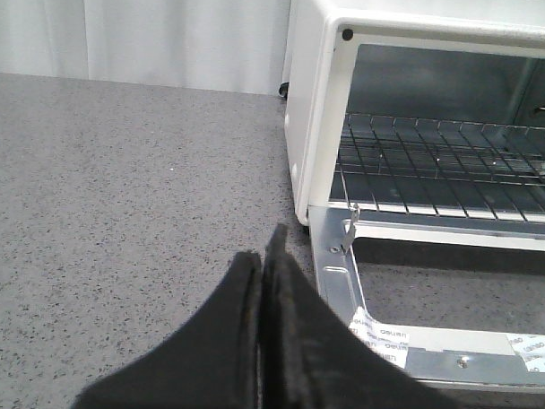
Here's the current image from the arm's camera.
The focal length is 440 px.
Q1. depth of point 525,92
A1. 0.535 m

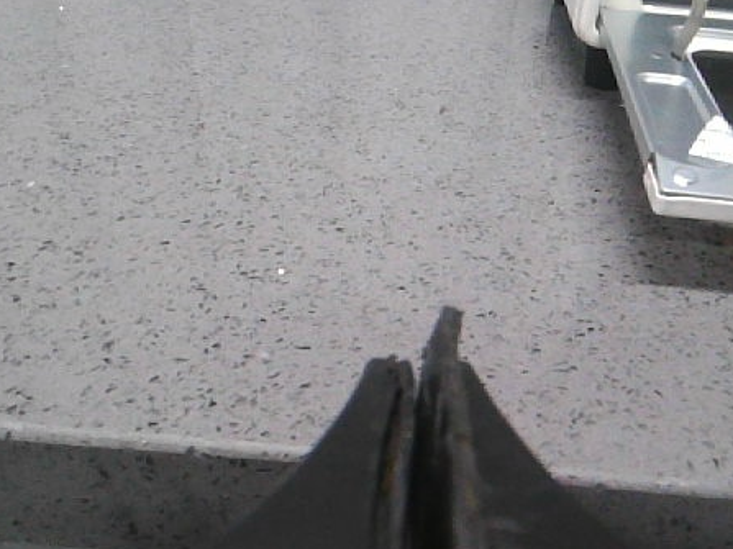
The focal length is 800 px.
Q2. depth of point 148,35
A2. 0.416 m

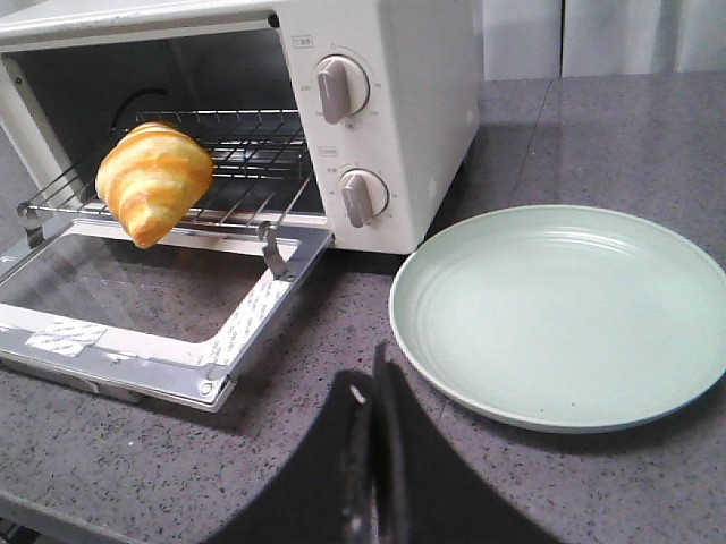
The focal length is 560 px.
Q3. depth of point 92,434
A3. 0.345 m

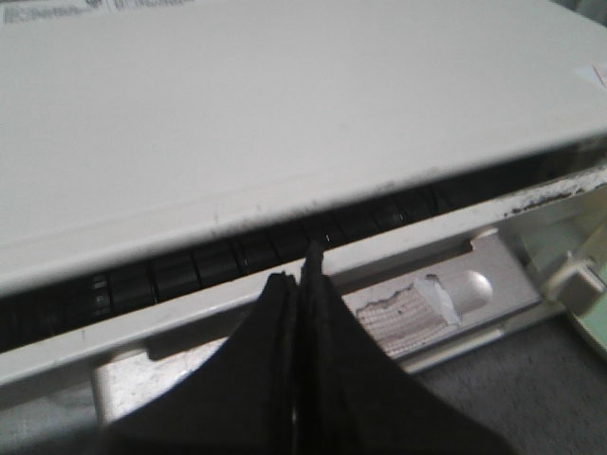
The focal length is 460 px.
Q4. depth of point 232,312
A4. 0.181 m

